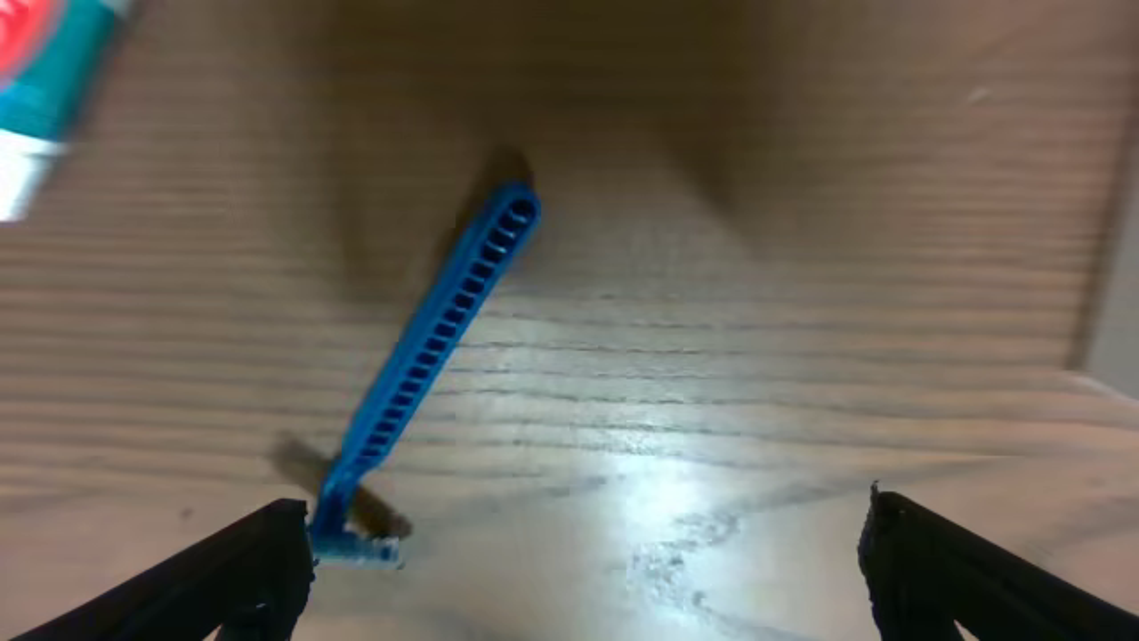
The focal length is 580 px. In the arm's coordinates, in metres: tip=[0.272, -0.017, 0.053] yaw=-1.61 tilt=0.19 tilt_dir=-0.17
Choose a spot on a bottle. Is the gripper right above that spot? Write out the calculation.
Bottle: pixel (57, 32)
Going straight down, the gripper lands at: (564, 381)
Gap right in the picture ~ -0.105 m
Gap up in the picture ~ 0.083 m
Picture right, in the arm's axes = (cos(yaw), sin(yaw)) = (cos(-1.61), sin(-1.61)) = (-0.039, -0.999)
Picture up, in the arm's axes = (-sin(yaw), cos(yaw)) = (0.999, -0.039)
Move = gap right * picture right + gap up * picture up = -0.105 * (-0.039, -0.999) + 0.083 * (0.999, -0.039) = (0.087, 0.102) m
Goal = tip + move = (0.272, -0.017) + (0.087, 0.102) = (0.359, 0.085) m
Length of the move = sqrt(0.087**2 + 0.102**2) = 0.134 m
Lined up (within 0.02 m)? 0.134 >= 0.02, so no
